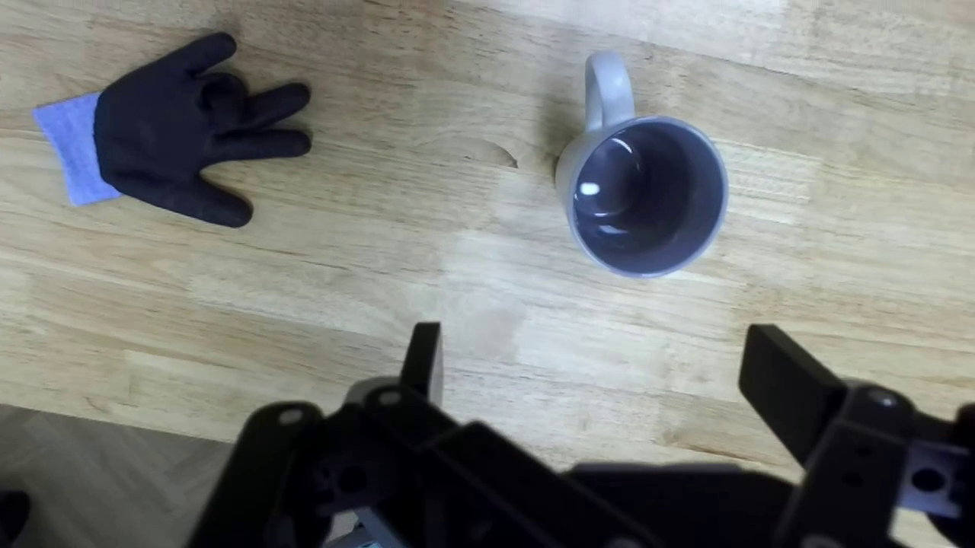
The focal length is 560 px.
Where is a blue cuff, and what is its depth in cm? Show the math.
Location: (79, 148)
Edge pixels: (65, 100), (87, 203)
Span in the image = √((87 - 65)² + (203 - 100)²) = 105 px
Actual span ≈ 7.3 cm
Depth = focal length · actual span / span in the image = 560 · 7.3 / 105 = 38.9 cm
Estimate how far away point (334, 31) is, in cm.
38.7
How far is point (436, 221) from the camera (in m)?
0.425
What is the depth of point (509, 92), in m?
0.399
